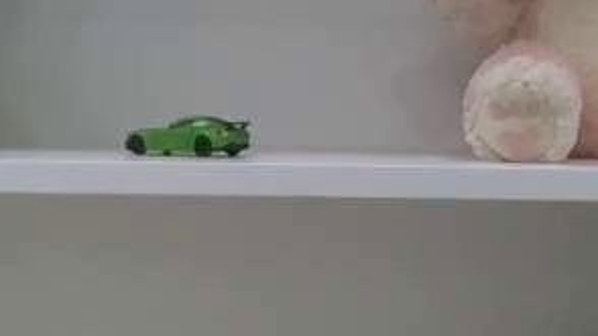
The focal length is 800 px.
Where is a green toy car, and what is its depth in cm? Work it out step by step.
Pixel: (190, 135)
Edges: (127, 137), (251, 137)
Size in the image = 251 - 127 = 124 px
True size ~ 8.0 cm
Depth = focal length * true size / size in the image = 800 * 8.0 / 124 = 51.6 cm
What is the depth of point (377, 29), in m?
0.652
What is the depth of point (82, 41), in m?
0.657
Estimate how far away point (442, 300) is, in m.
0.691
